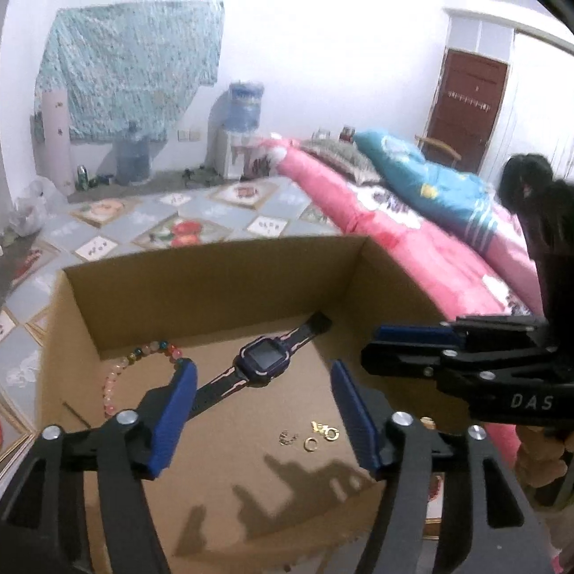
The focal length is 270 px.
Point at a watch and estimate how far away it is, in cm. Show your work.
Position in the image: (264, 359)
Opposite edges: (243, 346), (269, 382)
Span in the image = √((269 − 243)² + (382 − 346)²) = 44 px
True span ≈ 4.1 cm
Distance from the camera = focal length × true span / span in the image = 270 × 4.1 / 44 = 25.2 cm
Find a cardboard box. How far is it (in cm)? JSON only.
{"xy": [239, 503], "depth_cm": 16.7}
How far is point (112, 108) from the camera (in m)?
1.28
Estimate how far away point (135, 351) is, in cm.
23.7
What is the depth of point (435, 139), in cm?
208.0
